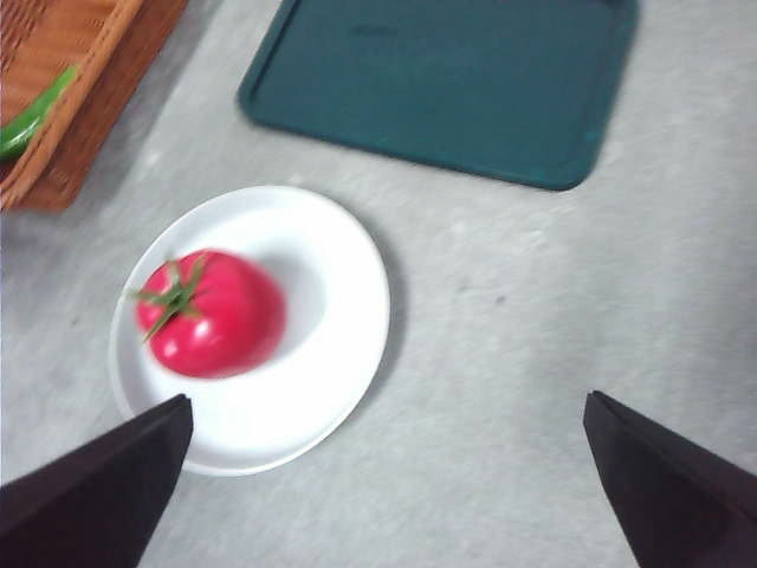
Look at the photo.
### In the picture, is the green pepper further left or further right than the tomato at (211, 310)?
left

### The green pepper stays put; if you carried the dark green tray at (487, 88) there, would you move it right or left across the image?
left

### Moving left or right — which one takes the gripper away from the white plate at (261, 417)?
right

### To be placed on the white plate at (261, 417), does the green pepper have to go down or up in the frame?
down

